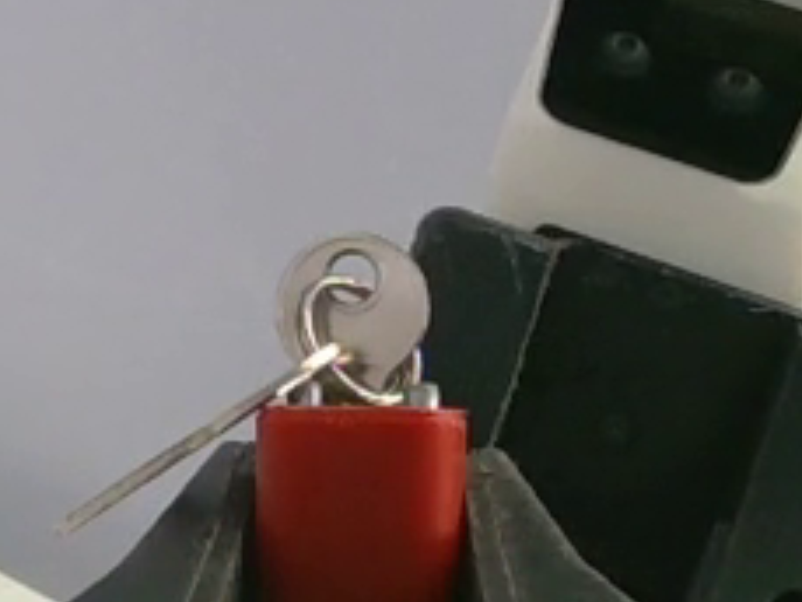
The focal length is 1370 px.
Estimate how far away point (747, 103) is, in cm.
20.8
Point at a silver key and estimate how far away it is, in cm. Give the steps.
Location: (355, 288)
Edge pixels: (289, 271), (419, 339)
Size in pixels = √((419 - 289)² + (339 - 271)²) = 147 px
Real size ≈ 1.4 cm
Depth = focal length × real size / size in pixels = 1370 × 1.4 / 147 = 13.0 cm
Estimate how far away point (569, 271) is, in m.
0.21
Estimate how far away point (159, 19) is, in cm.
62.8
